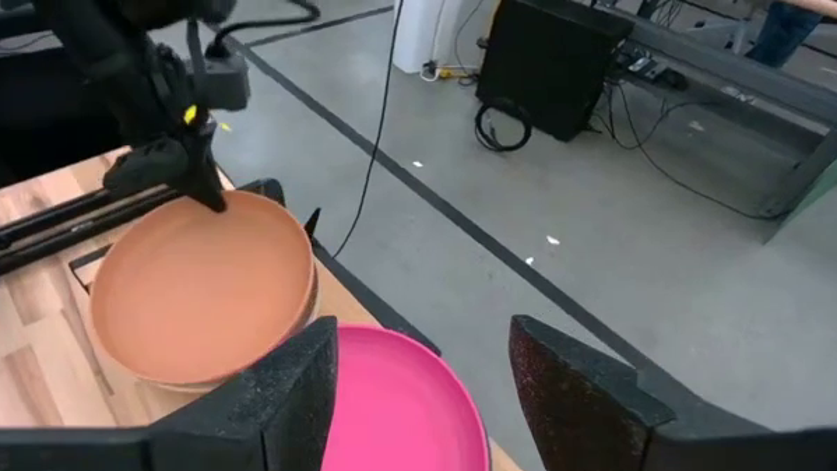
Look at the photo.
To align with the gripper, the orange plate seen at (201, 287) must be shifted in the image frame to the right.
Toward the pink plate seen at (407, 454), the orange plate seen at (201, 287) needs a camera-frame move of 0.196 m to the right, 0.123 m down and 0.090 m back.
